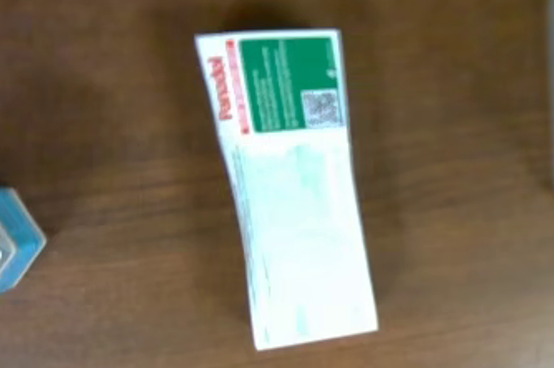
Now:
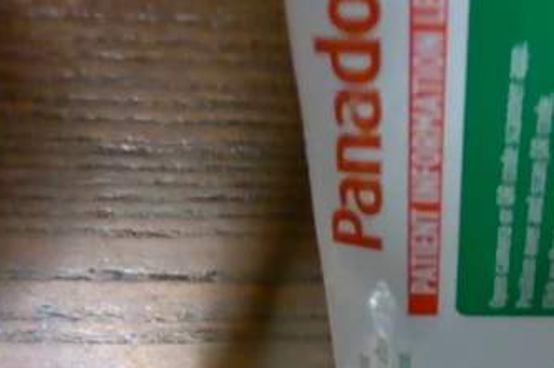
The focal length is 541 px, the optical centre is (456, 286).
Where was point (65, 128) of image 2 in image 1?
[118, 130]
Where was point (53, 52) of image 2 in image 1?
[116, 105]
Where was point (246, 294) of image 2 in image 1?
[186, 187]
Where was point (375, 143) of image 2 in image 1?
[227, 93]
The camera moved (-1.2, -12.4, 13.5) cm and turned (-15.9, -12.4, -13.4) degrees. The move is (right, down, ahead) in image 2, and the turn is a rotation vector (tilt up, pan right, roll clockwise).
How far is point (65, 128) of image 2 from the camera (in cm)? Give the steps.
In image 1: (118, 130)
Lens distortion: too large to triangulate
Estimated depth ≈ 7.2 cm
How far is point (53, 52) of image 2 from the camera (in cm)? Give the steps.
In image 1: (116, 105)
Lens distortion: too large to triangulate
Estimated depth ≈ 6.8 cm
